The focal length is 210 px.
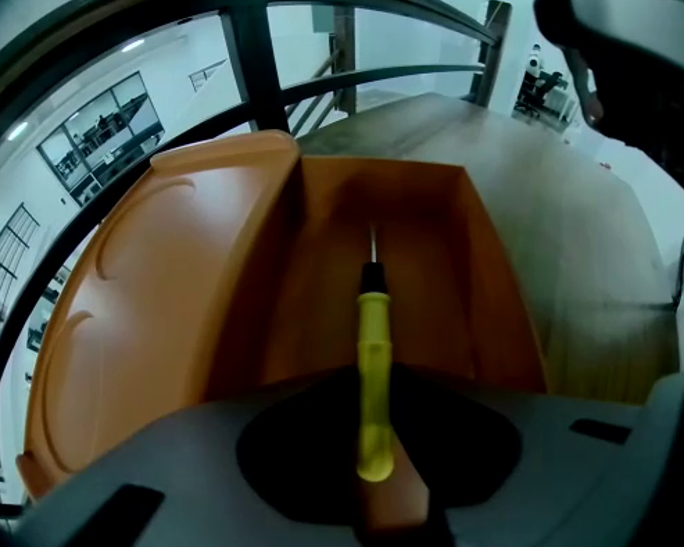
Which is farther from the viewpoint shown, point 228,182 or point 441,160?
point 441,160

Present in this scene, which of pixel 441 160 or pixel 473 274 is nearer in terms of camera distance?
pixel 473 274

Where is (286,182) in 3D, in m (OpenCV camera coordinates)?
(-0.032, -0.051, 0.113)

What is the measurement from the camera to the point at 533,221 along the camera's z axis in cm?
15.4

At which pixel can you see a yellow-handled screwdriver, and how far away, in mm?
[372,363], 103 mm

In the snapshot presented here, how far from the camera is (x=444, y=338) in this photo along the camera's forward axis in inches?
4.31

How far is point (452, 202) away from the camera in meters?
0.138

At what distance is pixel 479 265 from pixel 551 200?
7.88 inches

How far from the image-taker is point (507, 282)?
8.1cm

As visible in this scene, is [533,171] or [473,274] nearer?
[473,274]

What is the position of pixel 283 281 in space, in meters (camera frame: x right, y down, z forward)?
(-0.038, 0.005, 0.136)

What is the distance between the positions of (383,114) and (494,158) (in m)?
0.211

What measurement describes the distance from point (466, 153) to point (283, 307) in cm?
29.0

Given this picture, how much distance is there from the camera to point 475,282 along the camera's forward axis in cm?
10.8

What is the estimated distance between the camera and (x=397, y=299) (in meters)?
0.125

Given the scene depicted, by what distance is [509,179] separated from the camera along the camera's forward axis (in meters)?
0.191

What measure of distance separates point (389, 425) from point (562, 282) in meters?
0.177

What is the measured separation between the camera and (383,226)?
155mm
